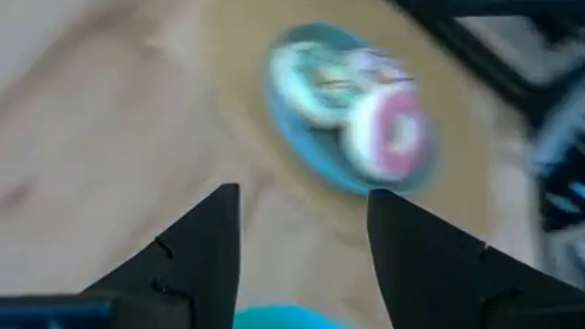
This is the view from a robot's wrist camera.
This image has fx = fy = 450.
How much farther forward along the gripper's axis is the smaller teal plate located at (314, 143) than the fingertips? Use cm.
About 28.6 centimeters
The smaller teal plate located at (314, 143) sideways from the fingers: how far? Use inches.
Right 1.2 inches
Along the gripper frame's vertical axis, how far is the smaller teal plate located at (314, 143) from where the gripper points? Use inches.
Down 3.9 inches
